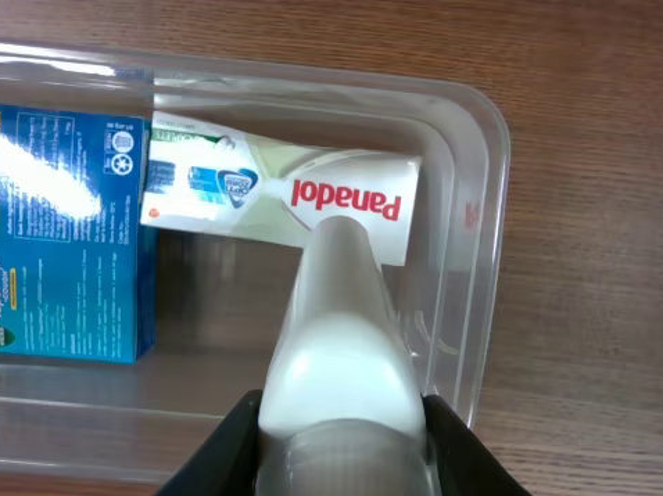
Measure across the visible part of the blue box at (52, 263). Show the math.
Physical span ≈ 10.7 cm
Opposite edges: (52, 111), (52, 355)
Span in pixels = 355 − 111 = 244 px
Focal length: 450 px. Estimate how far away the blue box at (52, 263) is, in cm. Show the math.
Depth = focal length × physical span ÷ span in pixels = 450 × 10.7 ÷ 244 = 19.7 cm
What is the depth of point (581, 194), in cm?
23.2
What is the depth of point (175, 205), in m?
0.196
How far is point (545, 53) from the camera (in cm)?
22.3
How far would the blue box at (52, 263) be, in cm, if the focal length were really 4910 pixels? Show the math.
Depth = focal length × physical span ÷ span in pixels = 4910 × 10.7 ÷ 244 = 215.3 cm
